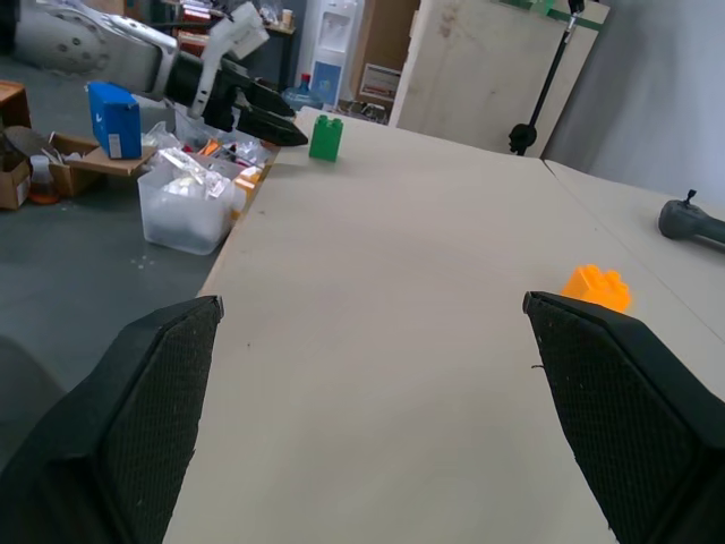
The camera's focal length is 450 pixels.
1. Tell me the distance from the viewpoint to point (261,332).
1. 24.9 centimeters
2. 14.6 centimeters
1.
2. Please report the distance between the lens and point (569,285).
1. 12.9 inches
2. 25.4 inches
1.
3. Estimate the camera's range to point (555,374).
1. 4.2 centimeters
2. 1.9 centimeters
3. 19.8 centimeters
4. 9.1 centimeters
4.
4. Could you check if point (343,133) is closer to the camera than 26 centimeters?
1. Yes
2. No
2.
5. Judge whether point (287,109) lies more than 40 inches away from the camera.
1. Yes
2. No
2.
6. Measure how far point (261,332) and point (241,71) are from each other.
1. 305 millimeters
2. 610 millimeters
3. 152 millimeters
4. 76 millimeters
1.
